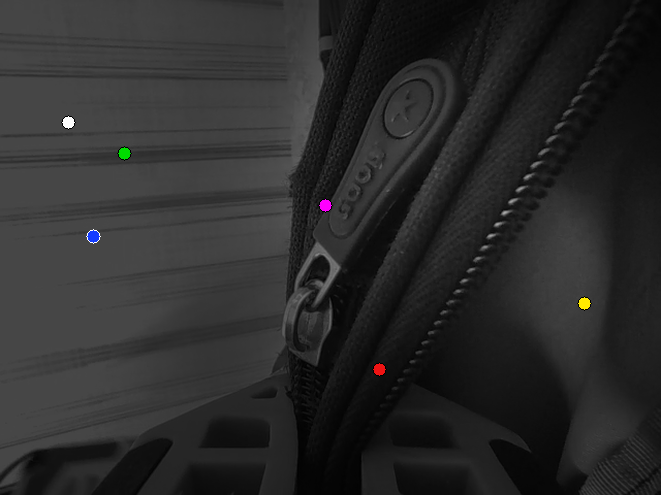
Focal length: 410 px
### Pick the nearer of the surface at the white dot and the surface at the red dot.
the surface at the red dot

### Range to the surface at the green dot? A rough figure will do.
0.58 m

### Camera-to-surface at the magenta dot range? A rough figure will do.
0.07 m

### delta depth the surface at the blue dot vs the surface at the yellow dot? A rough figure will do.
0.46 m

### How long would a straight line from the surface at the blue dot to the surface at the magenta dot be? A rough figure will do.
0.62 m

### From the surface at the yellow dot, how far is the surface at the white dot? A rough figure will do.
0.62 m

